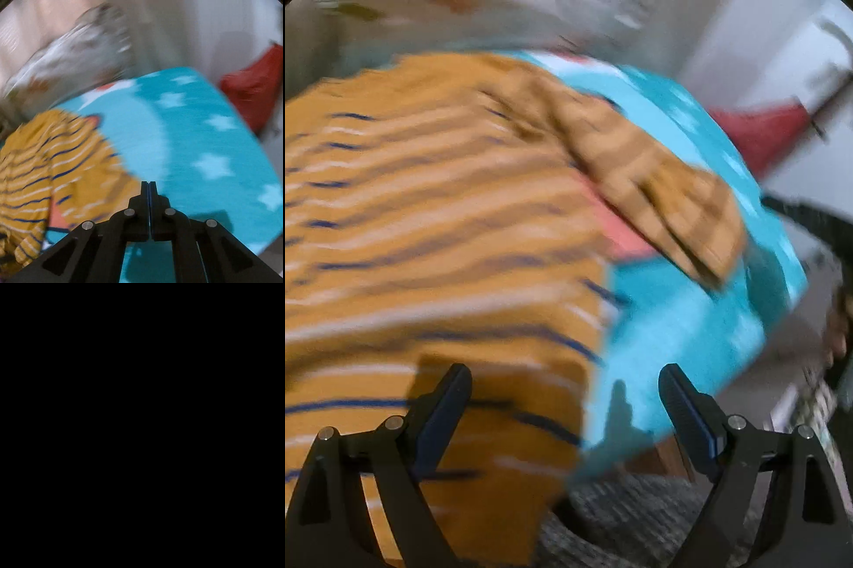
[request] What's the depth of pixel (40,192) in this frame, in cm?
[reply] 19.5
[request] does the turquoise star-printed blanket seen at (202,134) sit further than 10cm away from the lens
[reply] yes
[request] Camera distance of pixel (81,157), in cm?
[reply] 21.7
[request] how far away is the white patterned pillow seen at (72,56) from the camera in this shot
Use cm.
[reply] 26.5
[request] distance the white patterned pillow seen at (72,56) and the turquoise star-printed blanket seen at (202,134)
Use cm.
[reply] 36.2
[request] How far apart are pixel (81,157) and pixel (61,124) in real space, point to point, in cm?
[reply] 11.0
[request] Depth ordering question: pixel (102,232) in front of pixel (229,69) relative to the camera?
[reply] yes
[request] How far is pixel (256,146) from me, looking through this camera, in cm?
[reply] 17.3
